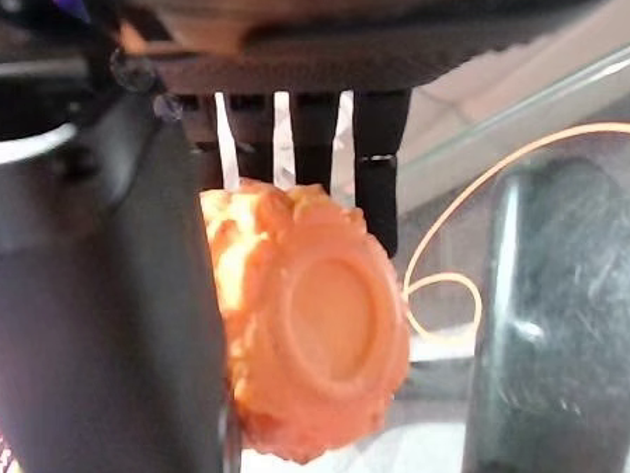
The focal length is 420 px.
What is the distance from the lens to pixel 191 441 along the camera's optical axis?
0.066 meters

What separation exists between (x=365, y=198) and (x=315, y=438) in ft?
0.225

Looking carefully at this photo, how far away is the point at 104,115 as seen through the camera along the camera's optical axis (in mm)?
44

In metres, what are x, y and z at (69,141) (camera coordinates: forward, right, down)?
(0.041, -0.026, -0.010)

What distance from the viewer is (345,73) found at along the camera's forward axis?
77 millimetres

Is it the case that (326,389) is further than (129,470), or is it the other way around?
(326,389)

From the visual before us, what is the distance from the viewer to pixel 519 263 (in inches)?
11.14

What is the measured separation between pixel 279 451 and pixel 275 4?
0.088 metres

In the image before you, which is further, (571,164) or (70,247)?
(571,164)

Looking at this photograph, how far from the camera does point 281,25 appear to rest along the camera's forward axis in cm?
4.9

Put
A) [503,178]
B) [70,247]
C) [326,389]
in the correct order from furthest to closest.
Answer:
[503,178] → [326,389] → [70,247]

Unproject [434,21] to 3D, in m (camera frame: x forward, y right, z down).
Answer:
(0.051, 0.014, -0.026)

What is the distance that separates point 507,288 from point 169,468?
0.262 meters

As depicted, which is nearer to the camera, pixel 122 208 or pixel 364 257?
pixel 122 208

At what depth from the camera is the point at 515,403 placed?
0.250m

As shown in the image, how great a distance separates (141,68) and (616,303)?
24.7cm

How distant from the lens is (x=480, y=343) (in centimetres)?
28.7

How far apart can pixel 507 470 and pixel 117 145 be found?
0.261 meters

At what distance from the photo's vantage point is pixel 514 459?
23.8cm

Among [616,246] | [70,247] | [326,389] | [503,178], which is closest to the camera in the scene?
[70,247]

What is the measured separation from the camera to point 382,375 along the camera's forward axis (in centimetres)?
10.8

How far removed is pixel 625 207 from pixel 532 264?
0.057 m

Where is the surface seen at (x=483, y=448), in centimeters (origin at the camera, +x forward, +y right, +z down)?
(25.5, 9.2, 11.6)
